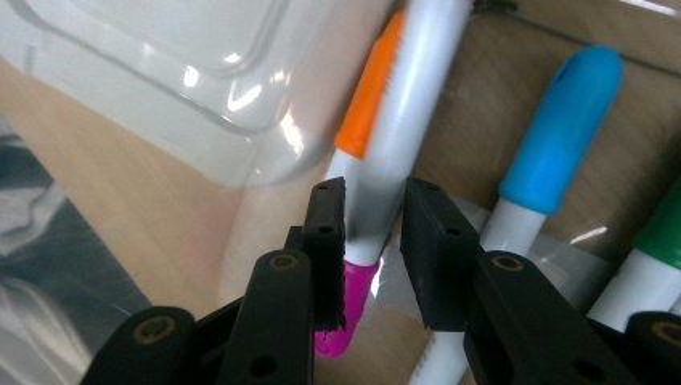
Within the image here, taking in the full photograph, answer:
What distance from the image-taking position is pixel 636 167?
0.365ft

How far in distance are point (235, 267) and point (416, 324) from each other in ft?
0.27

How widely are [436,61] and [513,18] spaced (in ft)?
0.11

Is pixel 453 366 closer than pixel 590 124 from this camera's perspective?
No

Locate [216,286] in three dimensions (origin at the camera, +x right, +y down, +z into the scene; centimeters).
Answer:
(-5.8, 4.4, 16.2)

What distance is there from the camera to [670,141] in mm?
108

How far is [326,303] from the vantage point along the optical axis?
8.0 centimetres

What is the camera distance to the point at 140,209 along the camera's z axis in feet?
0.54

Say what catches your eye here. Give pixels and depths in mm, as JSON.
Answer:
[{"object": "pink cap", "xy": [354, 295], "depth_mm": 106}, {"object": "white marker", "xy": [418, 97], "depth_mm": 104}]

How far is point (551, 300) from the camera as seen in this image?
0.192 feet

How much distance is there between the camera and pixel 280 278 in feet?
0.22

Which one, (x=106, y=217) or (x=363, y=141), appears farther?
(x=106, y=217)

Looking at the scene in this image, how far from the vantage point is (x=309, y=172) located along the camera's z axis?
138mm

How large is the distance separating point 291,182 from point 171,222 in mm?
64

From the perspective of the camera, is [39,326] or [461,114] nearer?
[461,114]

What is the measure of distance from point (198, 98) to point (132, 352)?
0.11 meters

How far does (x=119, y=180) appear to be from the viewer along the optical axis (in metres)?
0.16

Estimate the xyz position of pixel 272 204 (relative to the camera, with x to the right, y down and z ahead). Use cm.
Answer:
(-2.8, 0.5, 14.7)
